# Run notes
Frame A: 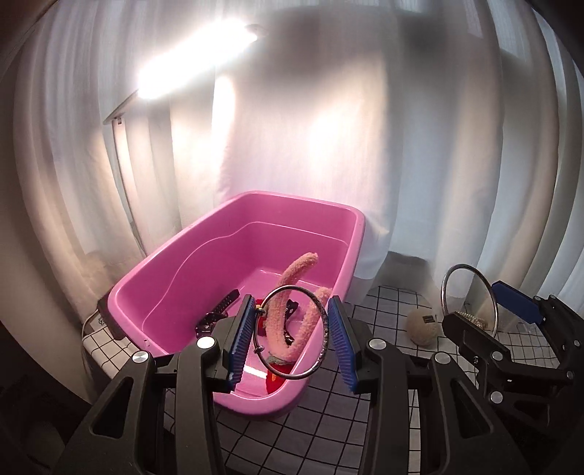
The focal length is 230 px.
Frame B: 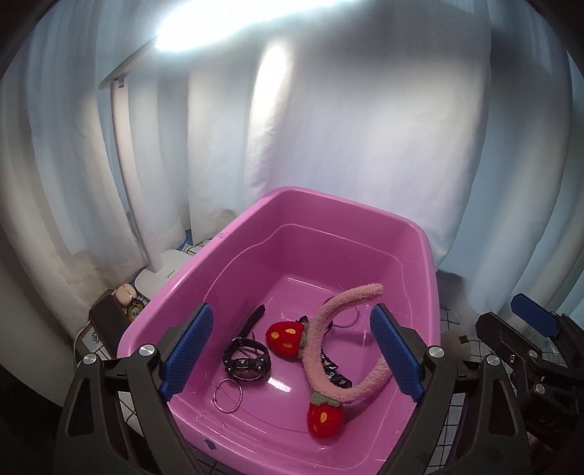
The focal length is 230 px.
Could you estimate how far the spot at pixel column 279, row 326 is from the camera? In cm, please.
~32.0 cm.
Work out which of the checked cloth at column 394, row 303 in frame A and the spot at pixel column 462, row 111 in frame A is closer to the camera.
The spot at pixel column 462, row 111 in frame A.
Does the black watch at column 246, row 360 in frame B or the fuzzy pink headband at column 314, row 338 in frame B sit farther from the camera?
The fuzzy pink headband.
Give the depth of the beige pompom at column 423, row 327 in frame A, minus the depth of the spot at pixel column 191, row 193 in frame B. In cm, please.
-7.3 cm.
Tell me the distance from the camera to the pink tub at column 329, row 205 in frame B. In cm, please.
~34.7 cm.
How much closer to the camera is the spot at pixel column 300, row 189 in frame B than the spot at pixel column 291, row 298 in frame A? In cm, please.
9.0 cm.
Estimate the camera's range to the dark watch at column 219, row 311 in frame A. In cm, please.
~39.1 cm.
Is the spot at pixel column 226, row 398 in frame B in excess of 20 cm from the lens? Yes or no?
Yes.
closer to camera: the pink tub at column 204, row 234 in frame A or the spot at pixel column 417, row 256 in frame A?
The pink tub at column 204, row 234 in frame A.
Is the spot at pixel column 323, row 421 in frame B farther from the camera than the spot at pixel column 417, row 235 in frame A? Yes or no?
No.
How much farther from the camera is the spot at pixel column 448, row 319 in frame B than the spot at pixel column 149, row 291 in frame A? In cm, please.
12.3 cm.
